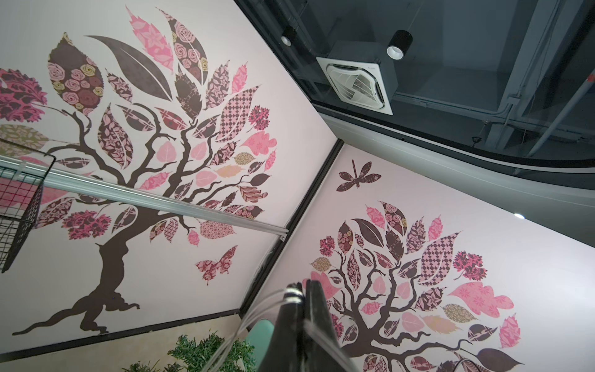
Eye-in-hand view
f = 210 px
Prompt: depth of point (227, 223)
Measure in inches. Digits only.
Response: 30.5

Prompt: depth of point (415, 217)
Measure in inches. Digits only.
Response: 32.0

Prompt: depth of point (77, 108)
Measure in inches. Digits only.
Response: 16.4

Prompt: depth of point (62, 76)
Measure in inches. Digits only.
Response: 15.2

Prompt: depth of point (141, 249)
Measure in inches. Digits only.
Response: 25.0

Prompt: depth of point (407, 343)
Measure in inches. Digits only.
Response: 28.0

